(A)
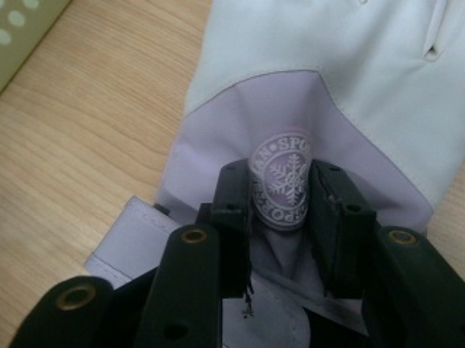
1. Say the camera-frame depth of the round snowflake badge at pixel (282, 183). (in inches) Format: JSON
{"answer_in": 3.8}
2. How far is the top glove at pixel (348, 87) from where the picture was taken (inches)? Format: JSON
{"answer_in": 4.7}
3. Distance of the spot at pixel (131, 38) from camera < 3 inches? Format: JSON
{"answer": false}
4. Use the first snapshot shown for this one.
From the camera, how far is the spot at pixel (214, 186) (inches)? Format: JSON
{"answer_in": 4.8}
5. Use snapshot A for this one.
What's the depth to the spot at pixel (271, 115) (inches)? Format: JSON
{"answer_in": 3.8}
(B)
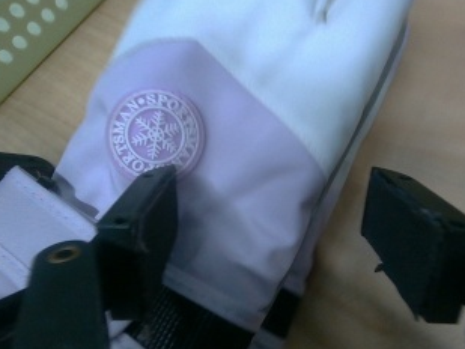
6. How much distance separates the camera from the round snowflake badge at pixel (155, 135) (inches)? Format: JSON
{"answer_in": 3.9}
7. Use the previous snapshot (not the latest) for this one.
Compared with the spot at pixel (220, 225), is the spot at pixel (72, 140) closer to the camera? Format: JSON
{"answer": false}
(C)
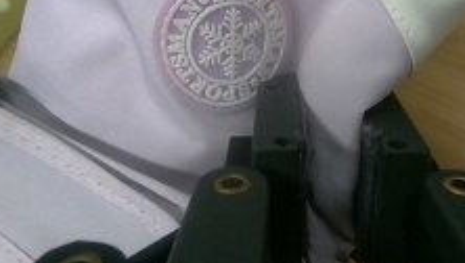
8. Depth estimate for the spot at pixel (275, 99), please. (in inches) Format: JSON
{"answer_in": 3.6}
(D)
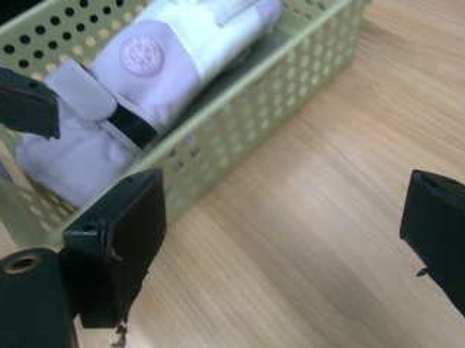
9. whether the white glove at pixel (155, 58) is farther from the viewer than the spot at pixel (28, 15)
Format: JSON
{"answer": false}
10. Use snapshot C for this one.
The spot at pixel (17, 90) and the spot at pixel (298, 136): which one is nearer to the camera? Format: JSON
{"answer": "spot at pixel (298, 136)"}
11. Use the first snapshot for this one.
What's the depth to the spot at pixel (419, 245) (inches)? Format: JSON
{"answer_in": 2.6}
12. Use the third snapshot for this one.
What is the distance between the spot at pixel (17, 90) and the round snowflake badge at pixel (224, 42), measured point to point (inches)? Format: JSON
{"answer_in": 1.9}
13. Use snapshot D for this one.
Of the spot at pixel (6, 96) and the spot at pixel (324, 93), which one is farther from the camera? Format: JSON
{"answer": "spot at pixel (324, 93)"}
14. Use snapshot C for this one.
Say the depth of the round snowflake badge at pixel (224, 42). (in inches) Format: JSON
{"answer_in": 3.6}
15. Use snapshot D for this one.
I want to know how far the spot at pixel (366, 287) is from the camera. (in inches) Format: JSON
{"answer_in": 7.7}
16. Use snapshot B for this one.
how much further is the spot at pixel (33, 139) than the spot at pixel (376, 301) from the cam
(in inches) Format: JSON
{"answer_in": 3.9}
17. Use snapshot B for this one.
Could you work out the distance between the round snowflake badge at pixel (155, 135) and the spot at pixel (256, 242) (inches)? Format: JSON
{"answer_in": 1.7}
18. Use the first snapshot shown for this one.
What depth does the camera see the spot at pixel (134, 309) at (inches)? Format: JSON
{"answer_in": 2.5}
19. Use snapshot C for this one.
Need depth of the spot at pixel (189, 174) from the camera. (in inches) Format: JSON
{"answer_in": 3.9}
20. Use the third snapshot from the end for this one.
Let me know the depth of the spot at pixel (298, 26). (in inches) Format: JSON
{"answer_in": 4.2}
